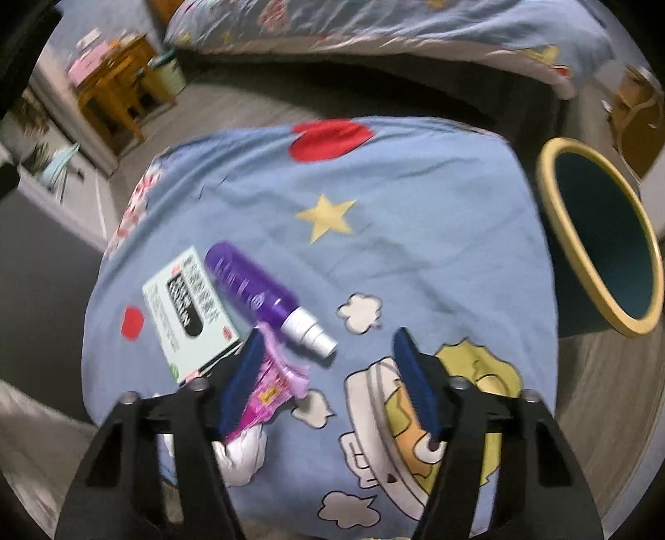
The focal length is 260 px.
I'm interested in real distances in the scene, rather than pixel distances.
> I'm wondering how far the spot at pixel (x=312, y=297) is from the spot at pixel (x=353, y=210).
It comes to 8.4 centimeters.
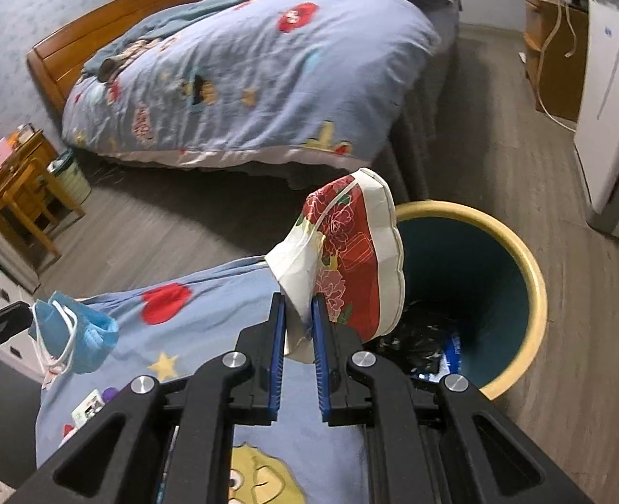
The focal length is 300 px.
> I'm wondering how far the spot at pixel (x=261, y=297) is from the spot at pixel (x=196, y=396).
It comes to 30.3 centimeters.
